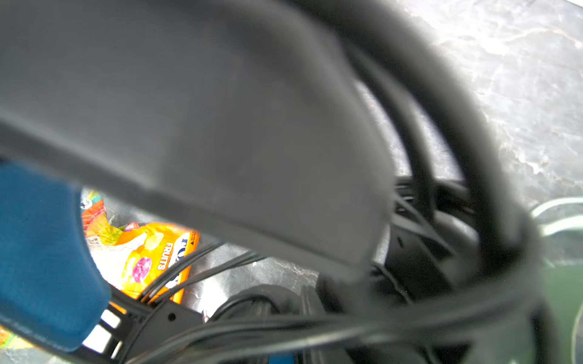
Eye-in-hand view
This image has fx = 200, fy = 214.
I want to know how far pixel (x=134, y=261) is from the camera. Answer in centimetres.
around 15.8 cm
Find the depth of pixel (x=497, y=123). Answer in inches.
around 8.1 in
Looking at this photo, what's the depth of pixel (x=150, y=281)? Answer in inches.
around 6.2 in
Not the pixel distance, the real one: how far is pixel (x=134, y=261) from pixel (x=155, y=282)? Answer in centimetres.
around 2.3 cm
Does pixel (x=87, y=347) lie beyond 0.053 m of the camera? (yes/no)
yes
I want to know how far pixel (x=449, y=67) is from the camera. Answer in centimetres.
around 23.3 cm
